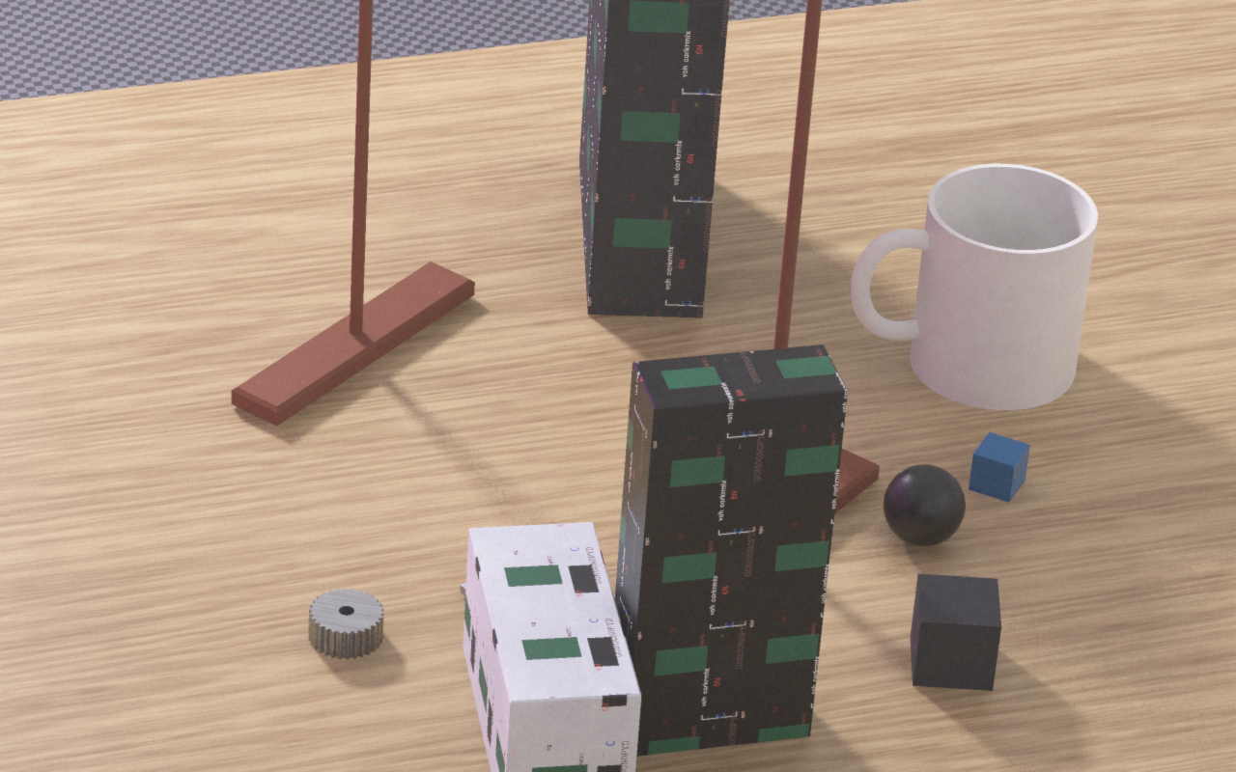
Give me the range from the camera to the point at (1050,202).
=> 2.19 meters
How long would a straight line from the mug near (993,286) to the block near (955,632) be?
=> 0.24 meters
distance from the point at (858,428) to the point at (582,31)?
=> 1.87 meters
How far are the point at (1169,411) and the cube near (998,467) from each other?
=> 0.13 meters
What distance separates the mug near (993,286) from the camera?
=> 2.14 meters
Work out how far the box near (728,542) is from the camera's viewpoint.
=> 1.87 meters
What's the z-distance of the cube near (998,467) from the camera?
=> 2.10 meters
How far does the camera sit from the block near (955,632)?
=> 1.96 meters
